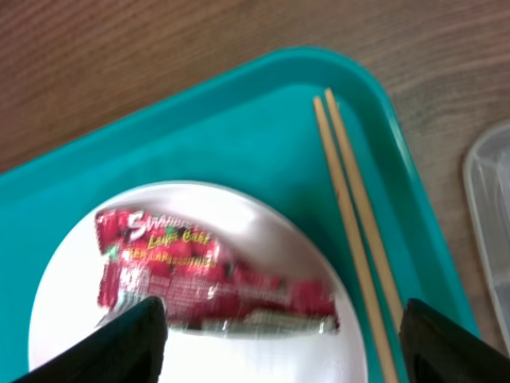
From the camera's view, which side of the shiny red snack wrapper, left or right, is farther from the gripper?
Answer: Left.
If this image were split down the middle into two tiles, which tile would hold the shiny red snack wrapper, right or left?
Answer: Left.
